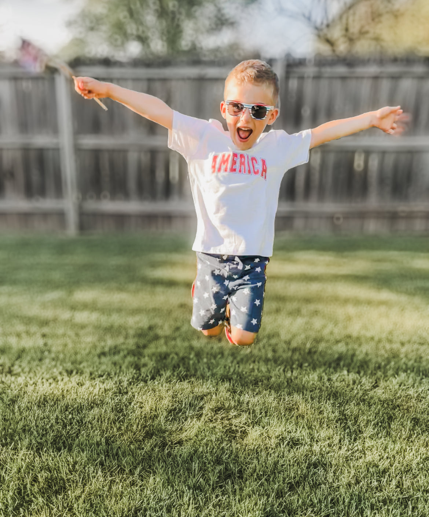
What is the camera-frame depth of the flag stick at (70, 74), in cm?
231.4
